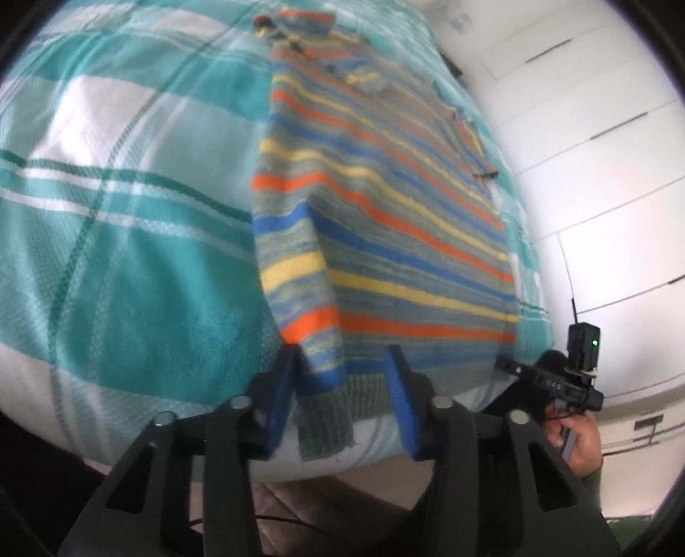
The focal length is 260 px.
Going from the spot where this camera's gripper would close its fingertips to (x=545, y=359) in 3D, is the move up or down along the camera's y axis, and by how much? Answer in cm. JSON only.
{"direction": "down", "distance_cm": 9.5}

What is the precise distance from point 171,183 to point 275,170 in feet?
0.189

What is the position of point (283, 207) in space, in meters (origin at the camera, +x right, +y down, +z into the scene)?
(-0.028, -0.038, 0.127)

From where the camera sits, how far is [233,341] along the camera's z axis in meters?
0.104

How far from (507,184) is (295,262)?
51.7cm

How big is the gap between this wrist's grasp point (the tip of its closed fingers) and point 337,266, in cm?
4.6

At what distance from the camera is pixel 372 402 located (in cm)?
14.0

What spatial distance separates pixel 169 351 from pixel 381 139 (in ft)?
0.725

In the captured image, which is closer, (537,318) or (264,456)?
(264,456)

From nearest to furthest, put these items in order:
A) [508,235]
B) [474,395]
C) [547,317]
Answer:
[474,395], [508,235], [547,317]

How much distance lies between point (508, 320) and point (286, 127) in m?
0.324

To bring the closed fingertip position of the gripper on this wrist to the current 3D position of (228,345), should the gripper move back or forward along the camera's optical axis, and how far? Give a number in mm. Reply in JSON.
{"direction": "back", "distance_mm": 29}

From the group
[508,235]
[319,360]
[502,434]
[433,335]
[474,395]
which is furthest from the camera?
[508,235]

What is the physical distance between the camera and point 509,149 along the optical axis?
1063 mm

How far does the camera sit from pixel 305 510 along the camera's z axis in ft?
0.922

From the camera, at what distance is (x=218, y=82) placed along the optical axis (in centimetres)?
13.4

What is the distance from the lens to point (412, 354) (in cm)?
16.5

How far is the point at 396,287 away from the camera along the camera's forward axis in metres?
0.168

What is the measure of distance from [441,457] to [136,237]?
0.137 metres

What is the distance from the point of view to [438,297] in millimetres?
195

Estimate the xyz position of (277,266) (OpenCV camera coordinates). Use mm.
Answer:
(-28, -8, 116)

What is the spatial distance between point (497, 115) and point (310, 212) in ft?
5.426

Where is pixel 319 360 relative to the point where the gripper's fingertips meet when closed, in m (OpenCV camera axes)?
(-0.008, -0.003, -0.023)

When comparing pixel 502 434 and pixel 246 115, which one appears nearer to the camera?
pixel 502 434

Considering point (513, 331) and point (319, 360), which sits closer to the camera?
point (319, 360)

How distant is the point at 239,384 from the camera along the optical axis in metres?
0.100

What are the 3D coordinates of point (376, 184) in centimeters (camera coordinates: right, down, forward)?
(2.6, -7.1, 17.8)
